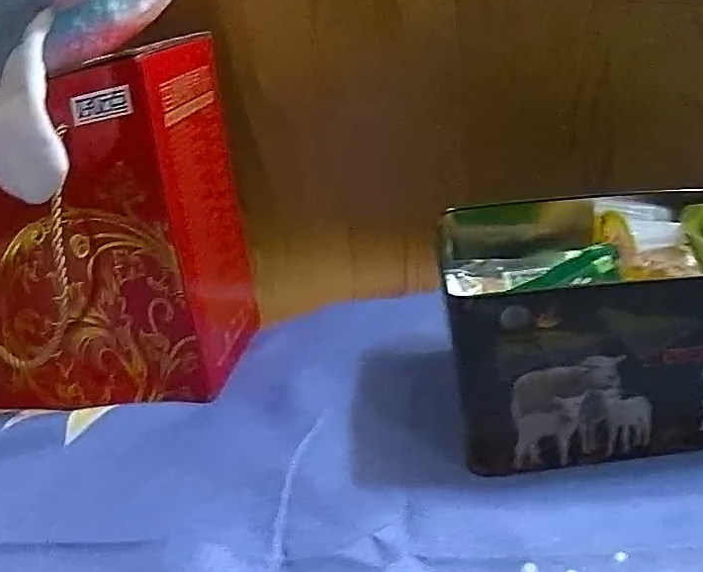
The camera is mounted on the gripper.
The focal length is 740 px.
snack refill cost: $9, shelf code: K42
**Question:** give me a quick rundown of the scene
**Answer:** A red box with gold swirls and a twisted cord stands on the left, and an open black container holding packets is on the right. Both sit on a blue cloth in front of a brown backdrop. A pale, rounded object pokes in at the upper left.

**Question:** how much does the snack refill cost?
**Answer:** $9

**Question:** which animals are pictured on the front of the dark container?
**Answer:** It has sheep pictured on it.

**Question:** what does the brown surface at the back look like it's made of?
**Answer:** It looks like wood, with visible grain.

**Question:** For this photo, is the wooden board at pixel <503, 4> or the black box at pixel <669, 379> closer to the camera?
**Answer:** the black box

